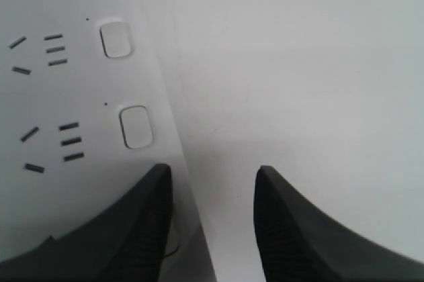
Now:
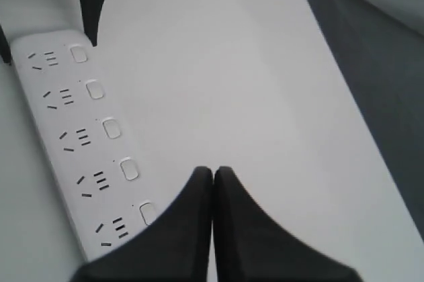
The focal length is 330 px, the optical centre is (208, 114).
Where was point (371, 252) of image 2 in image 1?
out of view
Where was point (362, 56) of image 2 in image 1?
out of view
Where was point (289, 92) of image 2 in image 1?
out of view
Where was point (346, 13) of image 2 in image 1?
out of view
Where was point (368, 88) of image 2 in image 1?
out of view
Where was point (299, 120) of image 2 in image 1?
out of view
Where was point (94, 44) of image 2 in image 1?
out of view
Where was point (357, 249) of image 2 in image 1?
out of view
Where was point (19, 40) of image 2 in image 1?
out of view
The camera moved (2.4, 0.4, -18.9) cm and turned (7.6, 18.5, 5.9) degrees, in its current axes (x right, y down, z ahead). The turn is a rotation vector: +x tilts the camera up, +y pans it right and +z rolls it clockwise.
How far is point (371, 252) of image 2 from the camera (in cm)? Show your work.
Same point in image 1: out of view, so can't triangulate
Estimated depth ≈ 37.9 cm
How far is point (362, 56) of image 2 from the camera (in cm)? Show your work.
Same point in image 1: out of view, so can't triangulate
Estimated depth ≈ 83.2 cm
